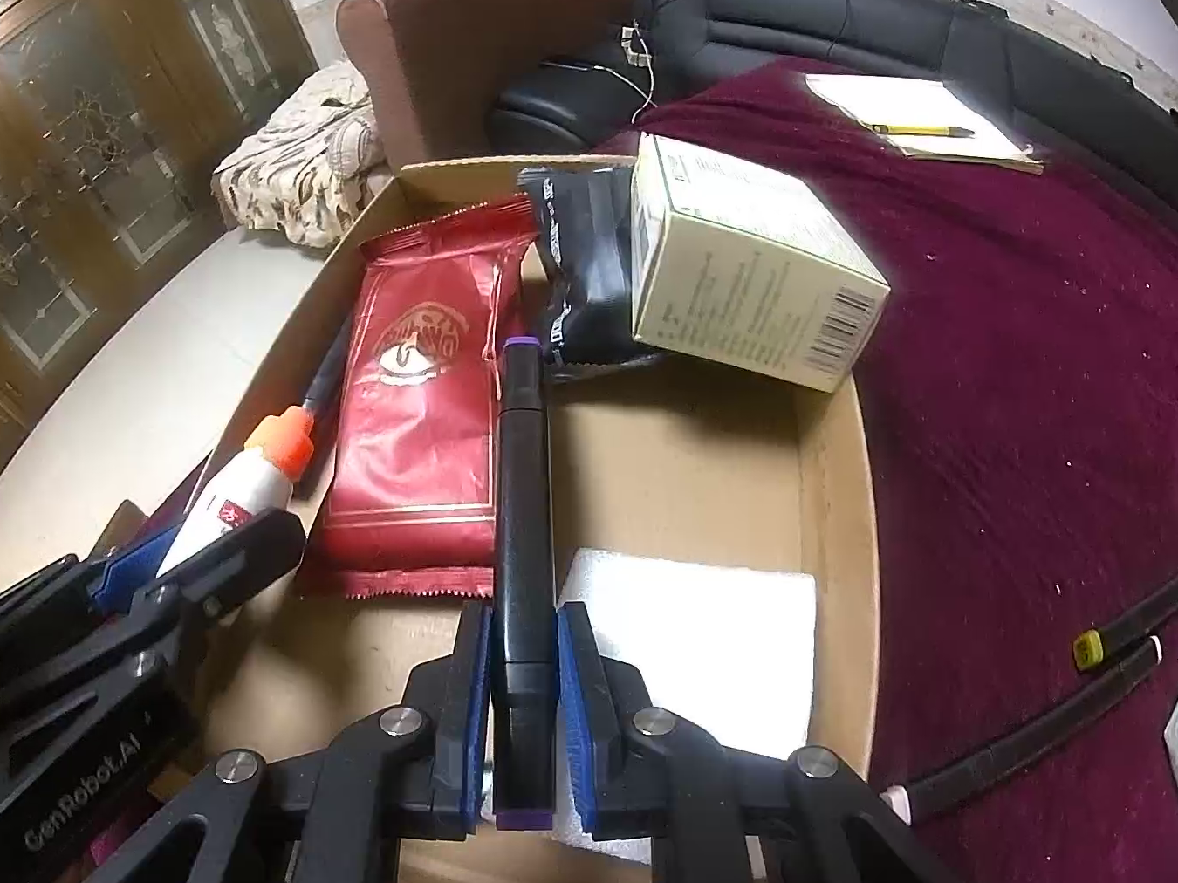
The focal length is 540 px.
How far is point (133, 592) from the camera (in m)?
0.129
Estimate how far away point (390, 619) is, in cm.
16.6
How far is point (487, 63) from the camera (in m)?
1.000
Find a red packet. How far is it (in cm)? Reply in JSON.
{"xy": [421, 418], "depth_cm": 17.0}
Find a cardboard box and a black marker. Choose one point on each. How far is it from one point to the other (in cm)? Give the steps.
Cardboard box: pixel (839, 444), depth ~ 14.1 cm
Black marker: pixel (523, 505), depth ~ 13.5 cm
Offset across the image ~ 9.8 cm
Depth offset = 14.1 - 13.5 = 0.6 cm
Distance = sqrt(offset across the image**2 + depth offset**2) = sqrt(9.8**2 + 0.6**2) = 9.8 cm
